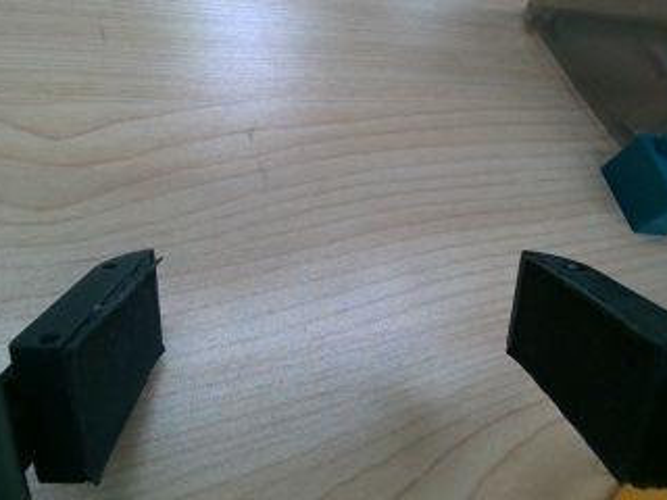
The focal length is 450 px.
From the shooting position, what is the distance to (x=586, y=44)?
9.38 inches

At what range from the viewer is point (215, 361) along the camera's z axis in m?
0.104

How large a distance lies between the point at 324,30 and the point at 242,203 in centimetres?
9.9

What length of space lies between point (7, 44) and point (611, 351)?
17.7 cm

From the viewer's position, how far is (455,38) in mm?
212

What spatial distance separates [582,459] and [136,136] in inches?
5.90

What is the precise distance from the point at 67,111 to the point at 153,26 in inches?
2.06

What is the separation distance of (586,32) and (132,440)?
279mm

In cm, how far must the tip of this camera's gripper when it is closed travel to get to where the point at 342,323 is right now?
1.4

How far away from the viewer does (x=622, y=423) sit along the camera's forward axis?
0.215ft

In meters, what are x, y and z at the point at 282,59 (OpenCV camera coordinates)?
(-0.020, -0.072, 0.169)

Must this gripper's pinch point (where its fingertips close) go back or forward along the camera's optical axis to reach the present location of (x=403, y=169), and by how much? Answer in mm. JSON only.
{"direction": "forward", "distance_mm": 43}

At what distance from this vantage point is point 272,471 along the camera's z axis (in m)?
0.095

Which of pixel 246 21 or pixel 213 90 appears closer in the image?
pixel 213 90

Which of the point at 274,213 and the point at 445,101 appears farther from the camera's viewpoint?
the point at 445,101

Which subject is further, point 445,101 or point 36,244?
point 445,101

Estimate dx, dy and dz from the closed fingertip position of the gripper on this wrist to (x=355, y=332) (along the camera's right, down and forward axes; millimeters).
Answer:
(5, 15, 6)

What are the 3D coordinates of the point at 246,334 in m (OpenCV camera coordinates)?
(-0.021, 0.021, 0.109)

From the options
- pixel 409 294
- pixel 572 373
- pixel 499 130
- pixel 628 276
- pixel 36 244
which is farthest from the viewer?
pixel 499 130

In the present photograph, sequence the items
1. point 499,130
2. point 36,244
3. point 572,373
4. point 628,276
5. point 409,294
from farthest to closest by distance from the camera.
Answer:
point 499,130
point 628,276
point 409,294
point 36,244
point 572,373

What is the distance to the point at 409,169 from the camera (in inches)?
6.17

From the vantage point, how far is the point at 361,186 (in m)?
0.146

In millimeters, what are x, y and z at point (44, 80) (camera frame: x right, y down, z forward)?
(-89, -53, 131)

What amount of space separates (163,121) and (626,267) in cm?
16.2

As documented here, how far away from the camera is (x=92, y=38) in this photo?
0.480 feet

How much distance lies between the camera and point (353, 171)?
14.9cm

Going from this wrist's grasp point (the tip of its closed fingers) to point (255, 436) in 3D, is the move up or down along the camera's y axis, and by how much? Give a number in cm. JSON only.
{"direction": "down", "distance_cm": 3.5}
